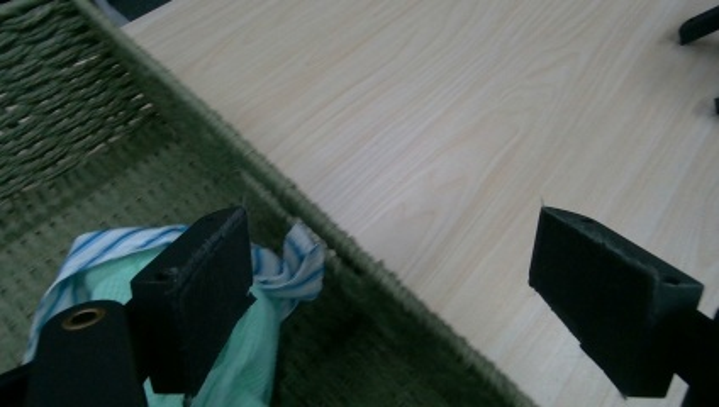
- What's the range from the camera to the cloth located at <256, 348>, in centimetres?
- Close to 13.3 centimetres.
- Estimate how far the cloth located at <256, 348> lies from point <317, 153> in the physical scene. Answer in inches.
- approx 7.5 inches
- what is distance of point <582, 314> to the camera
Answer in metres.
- I'd estimate 0.079 metres.
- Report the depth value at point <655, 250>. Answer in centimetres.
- Somewhere near 26.2 centimetres.
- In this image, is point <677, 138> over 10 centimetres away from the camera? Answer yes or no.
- Yes.
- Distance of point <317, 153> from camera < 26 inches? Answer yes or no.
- Yes.
